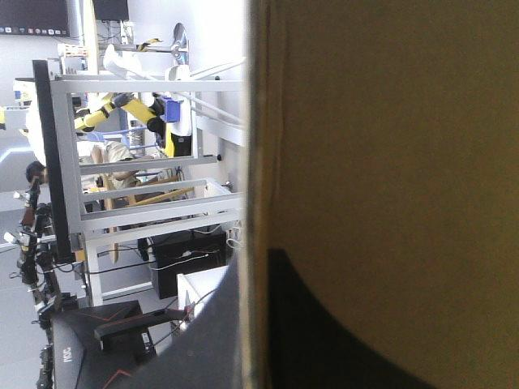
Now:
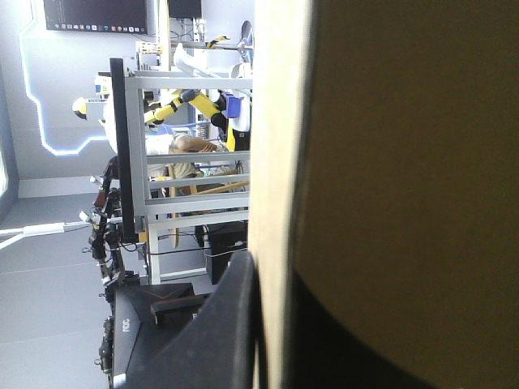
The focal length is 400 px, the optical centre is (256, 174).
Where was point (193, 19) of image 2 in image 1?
[120, 22]
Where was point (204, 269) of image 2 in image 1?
[150, 283]
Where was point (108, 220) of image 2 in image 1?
[38, 239]
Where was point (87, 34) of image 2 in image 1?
[1, 37]
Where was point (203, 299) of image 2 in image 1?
[154, 317]
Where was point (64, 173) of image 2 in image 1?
out of view
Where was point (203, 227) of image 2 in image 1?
[146, 239]
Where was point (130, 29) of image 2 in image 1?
[50, 32]
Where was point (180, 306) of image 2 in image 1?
[128, 327]
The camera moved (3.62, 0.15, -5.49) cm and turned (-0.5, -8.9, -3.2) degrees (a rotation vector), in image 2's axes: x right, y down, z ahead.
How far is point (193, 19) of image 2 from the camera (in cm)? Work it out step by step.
Match in image 1: (120, 22)
Lens distortion: small
Without the rotation = (120, 22) rotated by (0.5, 8.9, 3.2) degrees = (194, 18)
Parallax in x = 194 − 193 = 1 px, too small to triangulate
Depth by eye ≈ 433.3 cm
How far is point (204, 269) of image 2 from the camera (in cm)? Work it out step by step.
Match in image 1: (150, 283)
Lens distortion: small
Without the rotation = (150, 283) rotated by (0.5, 8.9, 3.2) degrees = (209, 272)
Parallax in x = 209 − 204 = 5 px, too small to triangulate
Depth by eye ≈ 236.3 cm
